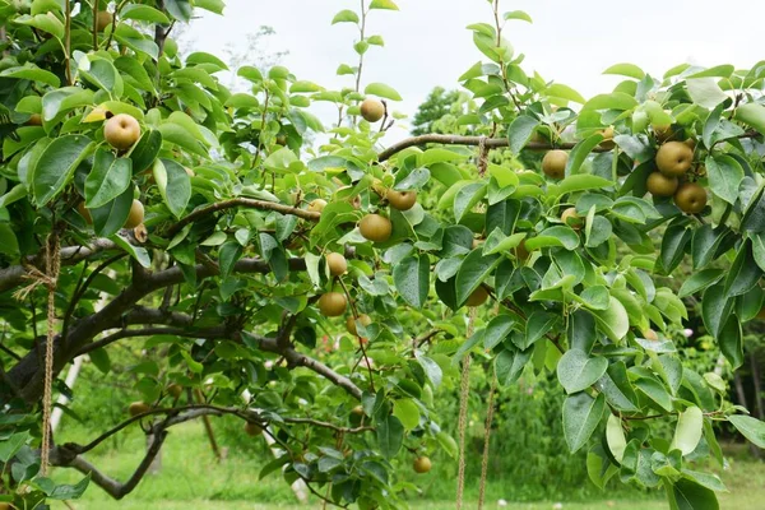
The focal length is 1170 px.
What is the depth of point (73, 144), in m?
2.168
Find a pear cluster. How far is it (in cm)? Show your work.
Pixel: (675, 177)
Edge pixels: (664, 143), (690, 213)
Span in pixels = √((690 − 664)² + (213 − 143)²) = 75 px
True span ≈ 14.2 cm
Depth = focal length × true span / span in pixels = 1170 × 14.2 / 75 = 221.5 cm
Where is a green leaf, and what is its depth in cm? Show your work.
Pixel: (58, 166)
Edge pixels: (35, 200), (80, 135)
Span in pixels = √((80 − 35)² + (200 − 135)²) = 79 px
True span ≈ 14.6 cm
Depth = focal length × true span / span in pixels = 1170 × 14.6 / 79 = 216.2 cm
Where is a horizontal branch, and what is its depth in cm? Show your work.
Pixel: (117, 320)
Edge pixels: (10, 374), (301, 259)
Span in pixels = √((301 − 10)² + (374 − 259)²) = 313 px
True span ≈ 86.3 cm
Depth = focal length × true span / span in pixels = 1170 × 86.3 / 313 = 322.6 cm
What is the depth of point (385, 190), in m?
2.288
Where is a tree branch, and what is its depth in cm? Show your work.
Pixel: (464, 142)
Edge pixels: (378, 157), (604, 149)
Span in pixels = √((604 − 378)² + (157 − 149)²) = 226 px
True span ≈ 51.3 cm
Depth = focal length × true span / span in pixels = 1170 × 51.3 / 226 = 265.6 cm
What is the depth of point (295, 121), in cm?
319.3
